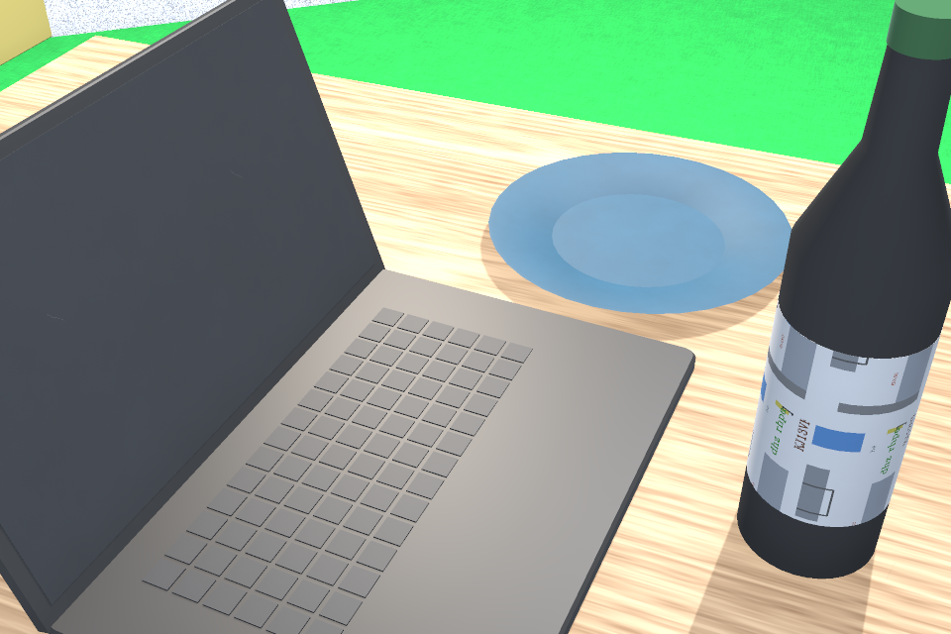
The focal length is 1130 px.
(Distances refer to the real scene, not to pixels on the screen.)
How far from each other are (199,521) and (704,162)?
54.8 cm

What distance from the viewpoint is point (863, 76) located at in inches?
116.03

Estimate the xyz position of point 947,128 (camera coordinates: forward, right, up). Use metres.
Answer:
(2.713, 1.133, 0.453)

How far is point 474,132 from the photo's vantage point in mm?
1013

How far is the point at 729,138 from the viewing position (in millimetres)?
2677

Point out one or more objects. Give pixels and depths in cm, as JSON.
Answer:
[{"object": "bottle", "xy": [857, 321], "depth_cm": 50.2}]

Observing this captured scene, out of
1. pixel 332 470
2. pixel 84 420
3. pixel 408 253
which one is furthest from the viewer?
pixel 408 253

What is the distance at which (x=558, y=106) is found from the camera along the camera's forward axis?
2.816m

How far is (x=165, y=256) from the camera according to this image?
63.4 centimetres

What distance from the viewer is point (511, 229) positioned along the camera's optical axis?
85.7cm

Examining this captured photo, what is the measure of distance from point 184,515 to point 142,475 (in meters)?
0.033

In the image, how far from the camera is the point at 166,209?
63.5 centimetres

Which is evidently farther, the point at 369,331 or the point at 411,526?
the point at 369,331

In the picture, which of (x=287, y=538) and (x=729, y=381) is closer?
(x=287, y=538)

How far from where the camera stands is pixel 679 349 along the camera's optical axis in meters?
0.740

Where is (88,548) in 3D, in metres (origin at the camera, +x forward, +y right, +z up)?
(0.584, -0.200, -0.119)

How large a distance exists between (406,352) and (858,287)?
1.072 feet
